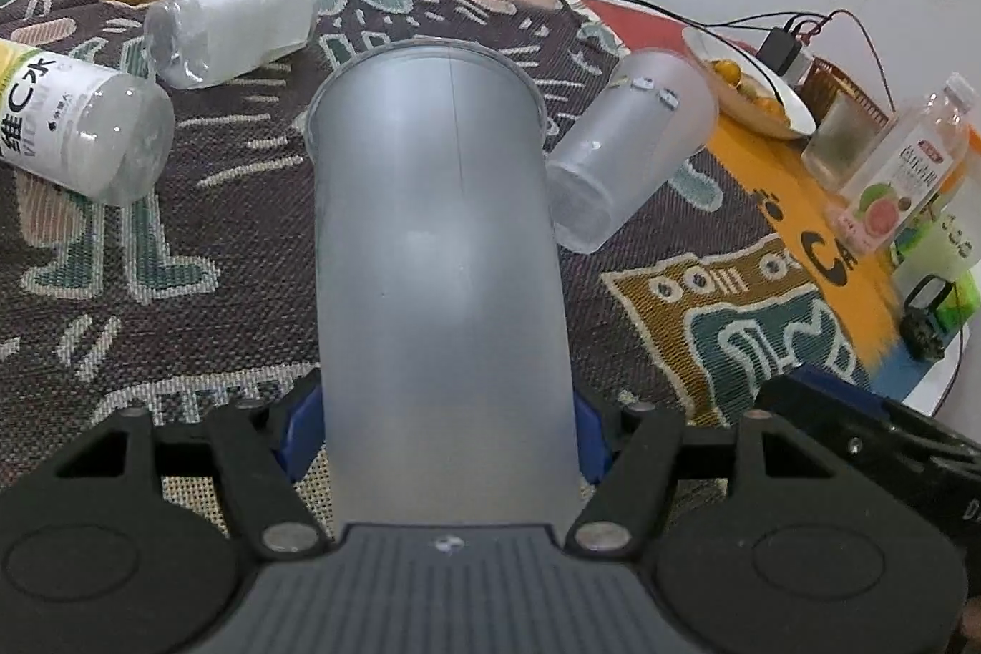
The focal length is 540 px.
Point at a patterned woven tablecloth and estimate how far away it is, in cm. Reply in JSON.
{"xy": [94, 277], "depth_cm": 20.0}
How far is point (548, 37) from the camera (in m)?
0.474
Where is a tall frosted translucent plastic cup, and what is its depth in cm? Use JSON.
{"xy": [441, 235], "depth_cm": 12.2}
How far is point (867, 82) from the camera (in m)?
0.638
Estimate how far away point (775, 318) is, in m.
0.309
